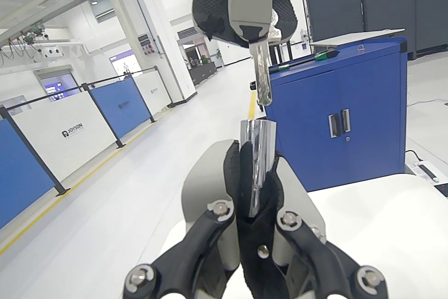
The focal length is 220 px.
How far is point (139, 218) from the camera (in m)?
1.799
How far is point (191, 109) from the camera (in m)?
5.302
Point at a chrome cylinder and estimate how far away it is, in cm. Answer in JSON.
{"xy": [256, 131], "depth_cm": 11.3}
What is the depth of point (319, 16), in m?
3.377
